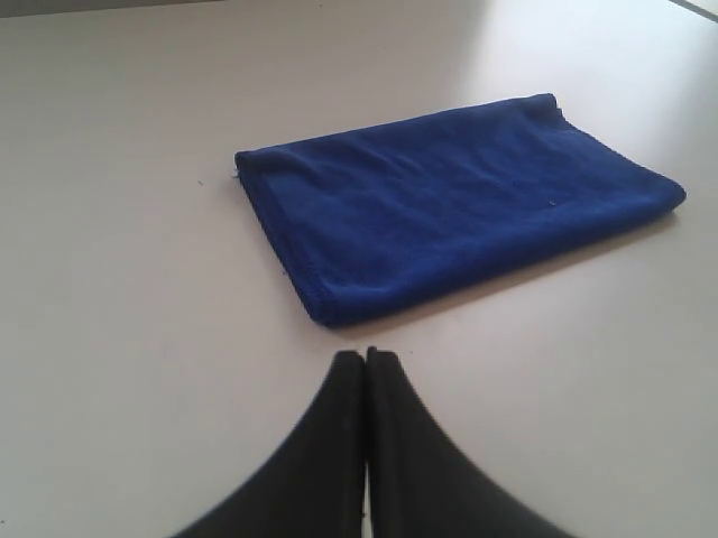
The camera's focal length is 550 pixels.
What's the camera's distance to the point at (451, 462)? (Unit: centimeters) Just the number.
7.6
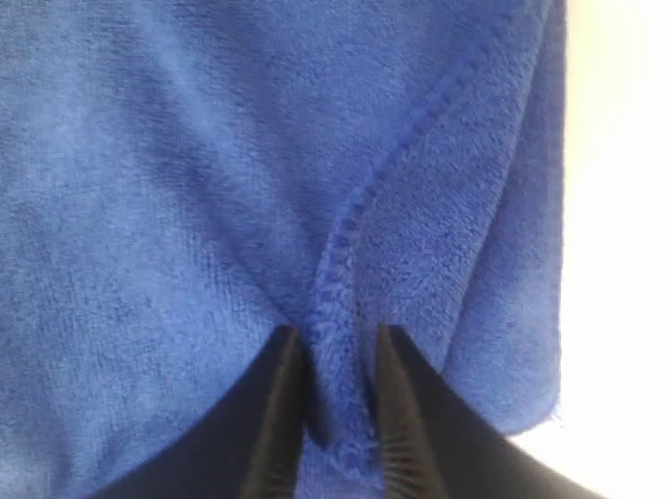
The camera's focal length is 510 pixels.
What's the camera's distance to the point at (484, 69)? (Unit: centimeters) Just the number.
12.6
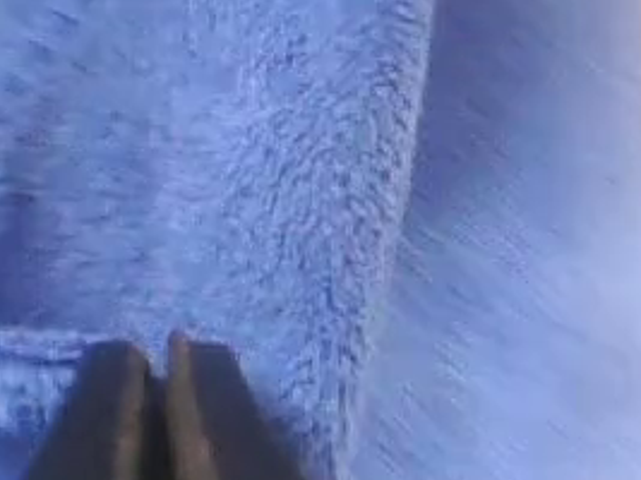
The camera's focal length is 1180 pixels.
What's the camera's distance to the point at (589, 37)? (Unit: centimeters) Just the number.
15.9
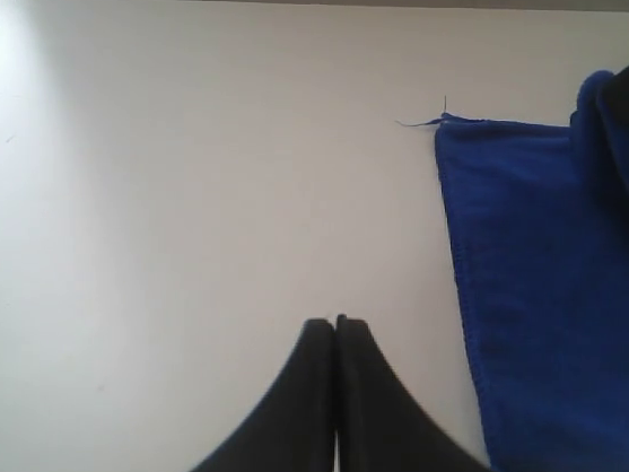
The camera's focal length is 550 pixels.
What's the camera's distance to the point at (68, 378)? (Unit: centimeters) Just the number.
26.5
